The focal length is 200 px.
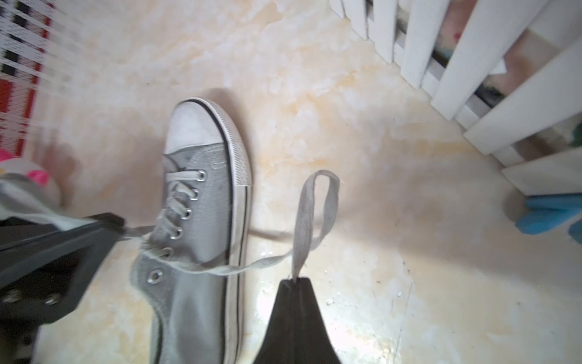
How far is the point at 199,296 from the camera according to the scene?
16.6cm

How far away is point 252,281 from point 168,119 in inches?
8.66

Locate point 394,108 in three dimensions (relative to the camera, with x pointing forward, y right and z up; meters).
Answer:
(0.165, 0.082, 0.053)

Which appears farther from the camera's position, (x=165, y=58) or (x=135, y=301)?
(x=165, y=58)

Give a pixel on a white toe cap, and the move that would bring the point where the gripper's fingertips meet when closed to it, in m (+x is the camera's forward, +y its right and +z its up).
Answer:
[189, 126], offset (0.099, -0.099, 0.097)

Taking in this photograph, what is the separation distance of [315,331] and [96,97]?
0.483 meters

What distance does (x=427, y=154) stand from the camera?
0.152 m

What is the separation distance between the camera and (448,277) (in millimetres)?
138

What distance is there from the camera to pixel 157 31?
0.305 metres

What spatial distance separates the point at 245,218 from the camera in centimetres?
19.5

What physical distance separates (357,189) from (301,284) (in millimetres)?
98

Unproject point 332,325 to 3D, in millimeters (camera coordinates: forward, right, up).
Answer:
(163, 31, -109)

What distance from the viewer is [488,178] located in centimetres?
13.6

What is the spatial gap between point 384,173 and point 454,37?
87 millimetres

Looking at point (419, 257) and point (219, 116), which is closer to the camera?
point (419, 257)

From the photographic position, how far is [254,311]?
19.0 centimetres

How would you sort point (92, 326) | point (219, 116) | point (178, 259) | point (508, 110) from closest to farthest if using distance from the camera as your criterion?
point (508, 110) → point (178, 259) → point (219, 116) → point (92, 326)

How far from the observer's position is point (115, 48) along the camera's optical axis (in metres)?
0.346
